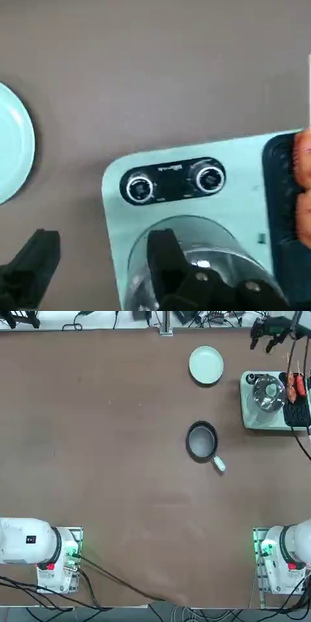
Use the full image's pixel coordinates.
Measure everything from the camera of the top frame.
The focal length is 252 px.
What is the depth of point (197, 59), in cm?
35.5
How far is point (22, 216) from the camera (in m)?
0.390
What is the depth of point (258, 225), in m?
0.319
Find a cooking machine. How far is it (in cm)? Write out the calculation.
Pixel: (184, 195)
Edge pixels: (111, 247), (294, 220)
Apparent size = √((294 - 111)² + (247 - 220)²) = 185 px
Real size ≈ 23.9 cm
Depth = focal length · real size / apparent size = 252 · 23.9 / 185 = 32.6 cm
